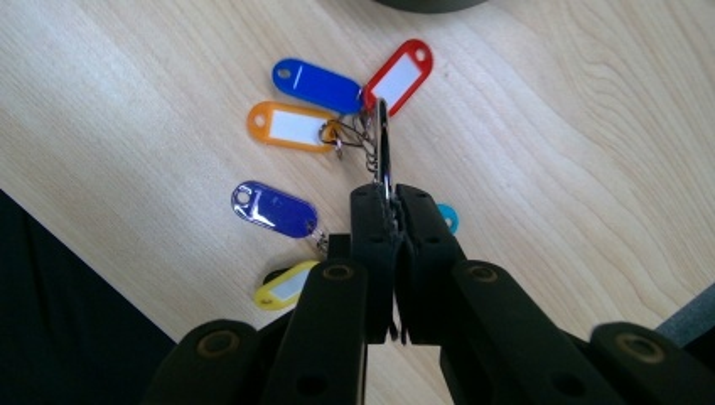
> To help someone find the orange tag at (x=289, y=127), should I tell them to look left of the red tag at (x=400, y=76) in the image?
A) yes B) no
A
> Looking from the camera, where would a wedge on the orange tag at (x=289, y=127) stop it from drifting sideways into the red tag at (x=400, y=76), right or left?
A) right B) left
A
